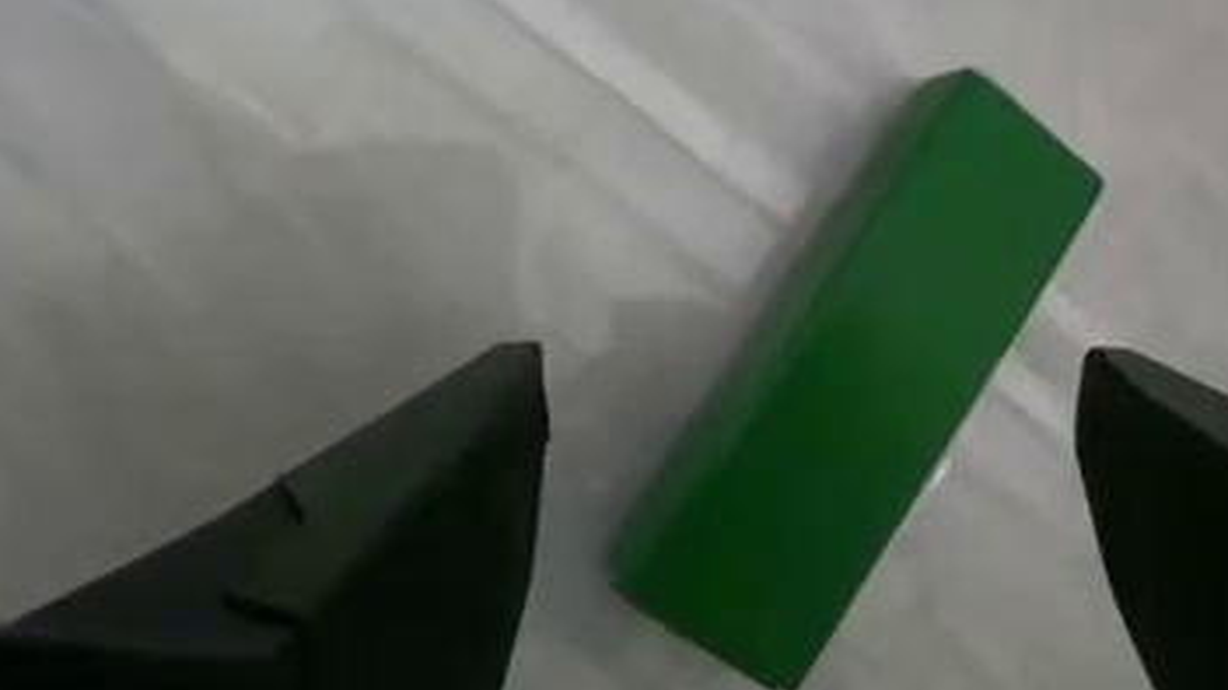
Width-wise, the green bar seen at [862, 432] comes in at 3 cm.
